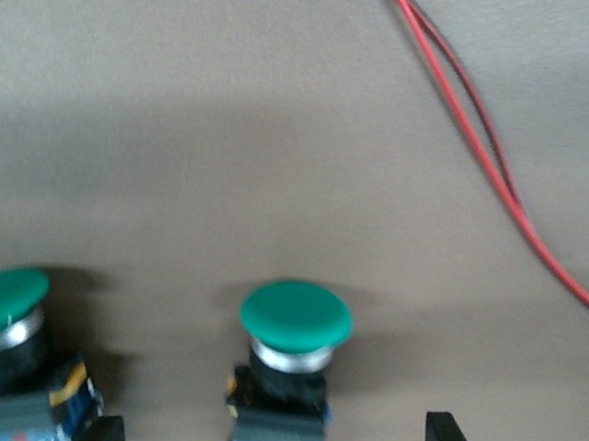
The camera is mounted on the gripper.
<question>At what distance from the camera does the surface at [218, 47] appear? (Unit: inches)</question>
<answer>6.7 in.</answer>
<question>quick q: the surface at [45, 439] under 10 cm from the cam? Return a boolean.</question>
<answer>False</answer>
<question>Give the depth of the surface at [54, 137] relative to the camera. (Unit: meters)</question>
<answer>0.180 m.</answer>
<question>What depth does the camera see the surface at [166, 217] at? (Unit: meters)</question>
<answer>0.187 m.</answer>
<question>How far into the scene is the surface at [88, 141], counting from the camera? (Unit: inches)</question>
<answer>7.1 in.</answer>
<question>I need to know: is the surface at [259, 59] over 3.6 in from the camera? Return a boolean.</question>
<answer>True</answer>
